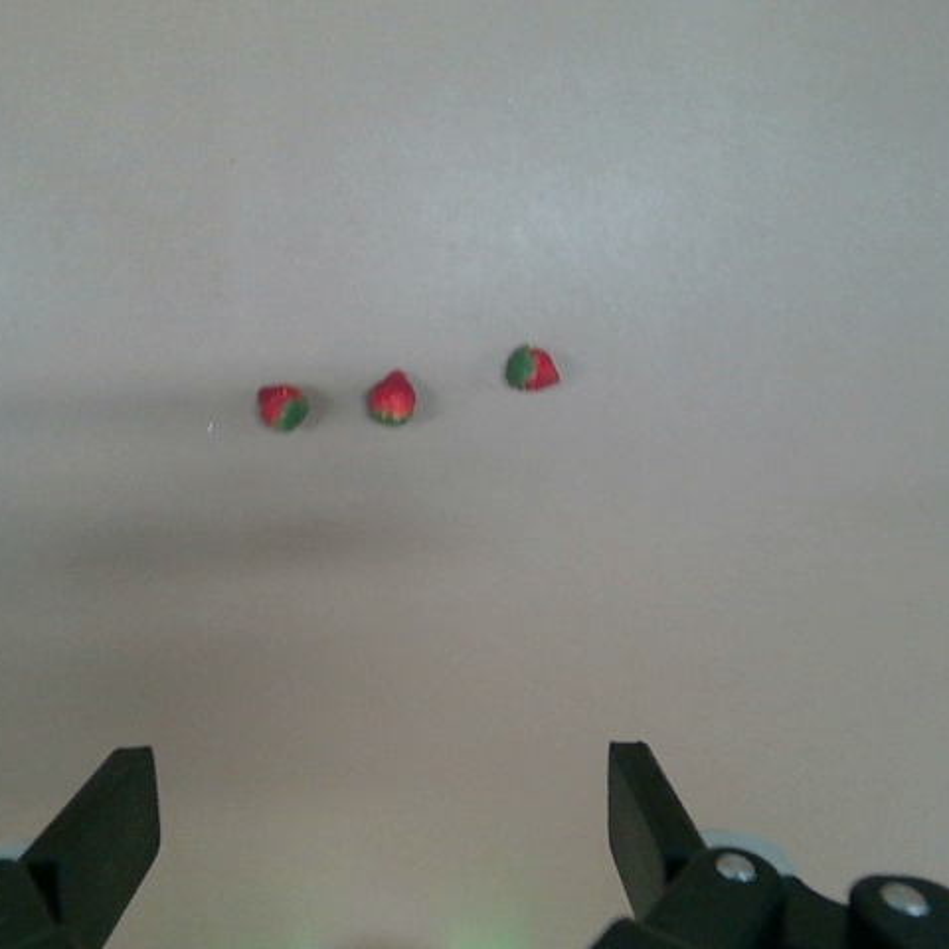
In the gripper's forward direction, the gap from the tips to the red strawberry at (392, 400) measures 381 millimetres.
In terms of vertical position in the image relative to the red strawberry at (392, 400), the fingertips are further down.
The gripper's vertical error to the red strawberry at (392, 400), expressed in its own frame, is 70 millimetres up.
